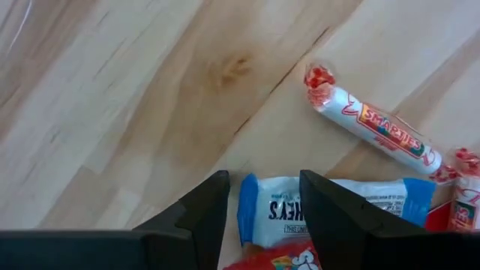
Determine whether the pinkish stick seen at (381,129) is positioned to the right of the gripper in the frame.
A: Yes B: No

A

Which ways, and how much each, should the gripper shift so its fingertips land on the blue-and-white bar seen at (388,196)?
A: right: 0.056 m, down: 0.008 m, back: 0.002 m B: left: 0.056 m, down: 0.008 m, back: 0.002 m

A

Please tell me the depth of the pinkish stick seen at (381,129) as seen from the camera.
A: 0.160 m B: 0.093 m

B

